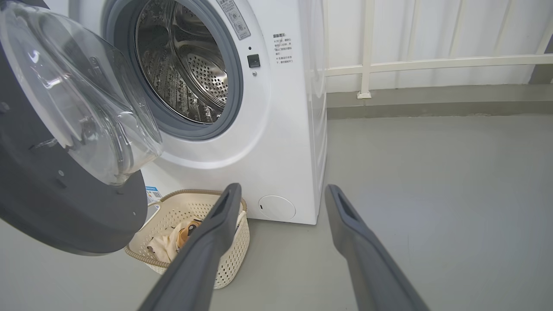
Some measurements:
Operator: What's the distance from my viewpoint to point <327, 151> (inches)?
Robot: approx. 36.6 in
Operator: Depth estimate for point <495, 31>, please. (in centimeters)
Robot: approx. 89.1 cm
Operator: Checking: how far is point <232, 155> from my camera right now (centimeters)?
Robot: approx. 54.1 cm
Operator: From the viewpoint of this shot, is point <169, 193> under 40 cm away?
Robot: nope
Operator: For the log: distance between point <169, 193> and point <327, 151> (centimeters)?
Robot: approx. 62.9 cm
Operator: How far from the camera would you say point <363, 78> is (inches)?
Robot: approx. 44.2 in
